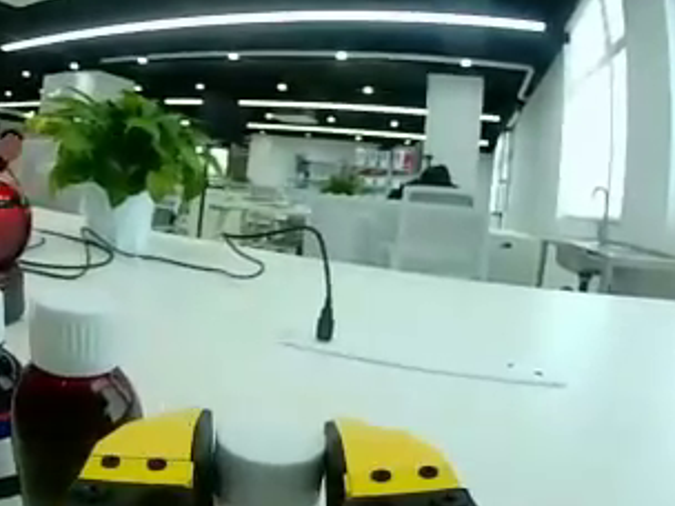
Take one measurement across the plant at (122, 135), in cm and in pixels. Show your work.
Real size: about 19.9 cm
Edges: (122, 96), (122, 203)
Size in the image = 203 - 96 = 107 px
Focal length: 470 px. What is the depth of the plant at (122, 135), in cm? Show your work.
Depth = focal length * real size / size in the image = 470 * 19.9 / 107 = 87.4 cm
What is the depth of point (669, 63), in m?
1.523
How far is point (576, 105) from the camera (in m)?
3.298
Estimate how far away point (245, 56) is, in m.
5.056
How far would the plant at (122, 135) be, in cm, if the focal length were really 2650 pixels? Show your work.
Depth = focal length * real size / size in the image = 2650 * 19.9 / 107 = 492.9 cm
